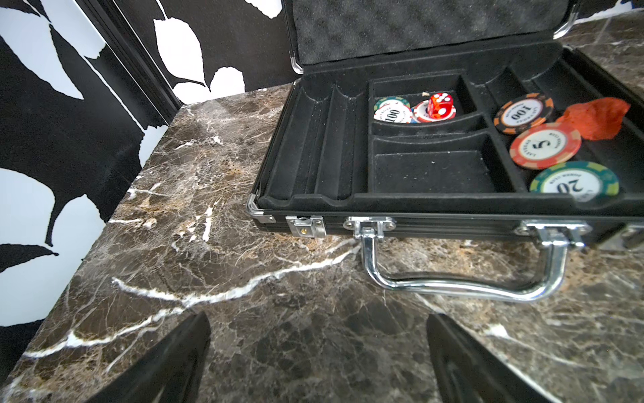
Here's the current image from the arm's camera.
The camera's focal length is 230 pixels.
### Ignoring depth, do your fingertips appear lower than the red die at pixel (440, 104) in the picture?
Yes.

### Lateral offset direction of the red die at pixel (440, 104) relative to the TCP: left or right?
Compared with the jaws, the red die at pixel (440, 104) is off to the right.

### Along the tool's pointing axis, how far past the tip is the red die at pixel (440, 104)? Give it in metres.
In the pointing direction, the distance still to close between the jaws and the red die at pixel (440, 104) is 0.170 metres.

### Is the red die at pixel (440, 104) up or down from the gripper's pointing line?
To aim directly at the red die at pixel (440, 104), the end effector must shift, in its own frame, up.

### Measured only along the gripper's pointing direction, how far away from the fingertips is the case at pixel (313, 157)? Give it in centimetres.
Projected onto the approach axis, the distance from the fingertips to the case at pixel (313, 157) comes to 16.1 centimetres.

